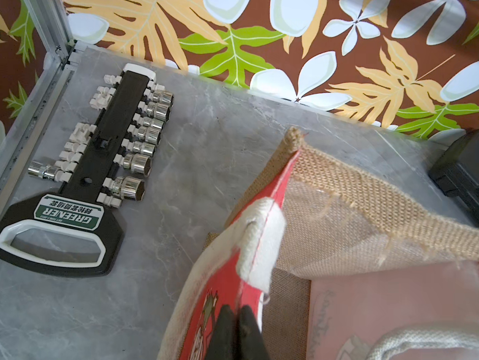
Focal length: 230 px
range to the canvas bag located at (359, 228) from gripper tips (mm) = 121
